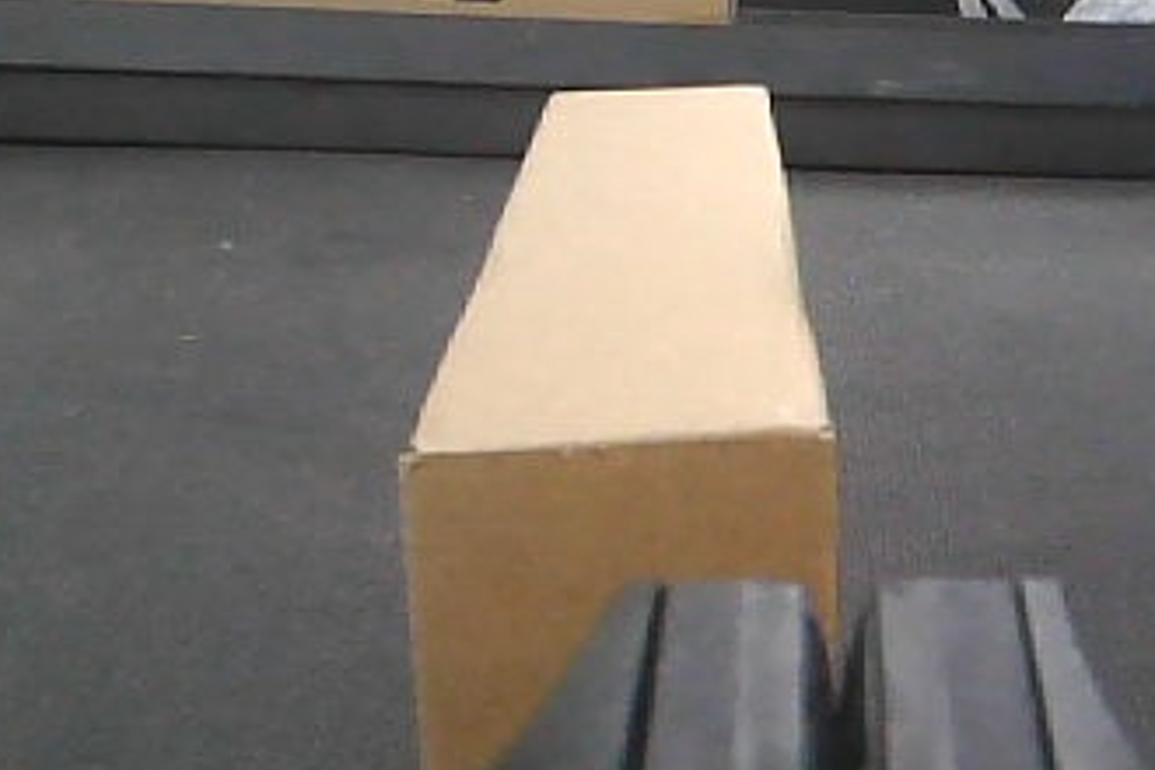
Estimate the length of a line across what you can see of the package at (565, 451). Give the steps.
Actual size ≈ 5.2 cm
Endpoints: (404, 464), (833, 432)
Size in pixels = √((833 - 404)² + (464 - 432)²) = 430 px
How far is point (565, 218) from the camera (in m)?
0.304
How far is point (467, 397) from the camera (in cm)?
22.2
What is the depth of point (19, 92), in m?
0.935
